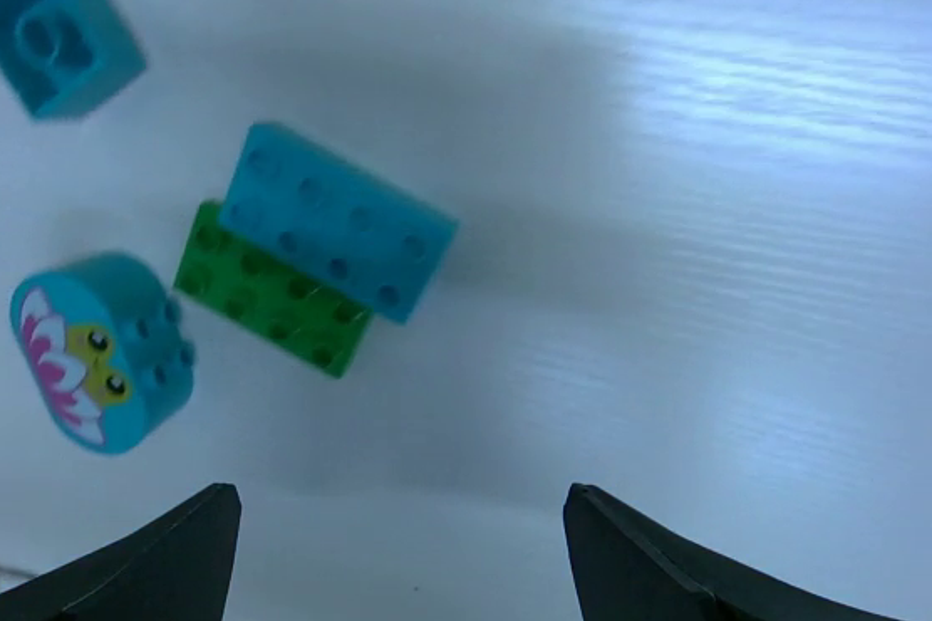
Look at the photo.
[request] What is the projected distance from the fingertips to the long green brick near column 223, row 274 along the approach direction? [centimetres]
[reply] Roughly 8.5 cm.
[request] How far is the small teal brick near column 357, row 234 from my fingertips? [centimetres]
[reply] Close to 7.7 cm.
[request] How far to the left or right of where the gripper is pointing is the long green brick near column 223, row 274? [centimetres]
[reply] That's 5.6 cm left.
